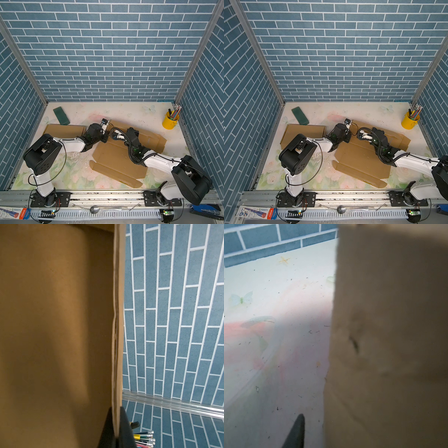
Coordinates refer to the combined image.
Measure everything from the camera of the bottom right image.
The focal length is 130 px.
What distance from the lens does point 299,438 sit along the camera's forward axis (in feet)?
0.21

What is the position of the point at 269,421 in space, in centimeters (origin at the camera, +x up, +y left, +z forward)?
(-9.2, 7.7, 12.9)

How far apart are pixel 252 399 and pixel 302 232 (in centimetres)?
41.3

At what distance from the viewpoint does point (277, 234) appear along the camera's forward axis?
1.078ft

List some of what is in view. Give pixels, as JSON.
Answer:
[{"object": "cardboard", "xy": [416, 340]}]

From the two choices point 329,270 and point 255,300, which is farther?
point 329,270

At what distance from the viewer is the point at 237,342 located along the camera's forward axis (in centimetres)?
17.6

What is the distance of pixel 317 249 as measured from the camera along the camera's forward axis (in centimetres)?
36.0

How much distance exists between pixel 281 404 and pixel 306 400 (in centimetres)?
3.1

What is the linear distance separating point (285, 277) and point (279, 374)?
208 millimetres

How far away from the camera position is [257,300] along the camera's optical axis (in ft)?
0.75

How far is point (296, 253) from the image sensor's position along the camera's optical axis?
335mm

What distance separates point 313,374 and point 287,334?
0.252 feet

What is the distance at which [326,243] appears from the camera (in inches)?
15.19

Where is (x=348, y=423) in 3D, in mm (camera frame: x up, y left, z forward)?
(-65, -9, 97)

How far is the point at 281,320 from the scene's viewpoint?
0.692 feet

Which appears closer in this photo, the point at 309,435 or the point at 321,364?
the point at 309,435

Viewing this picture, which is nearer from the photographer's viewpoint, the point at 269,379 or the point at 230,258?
the point at 269,379
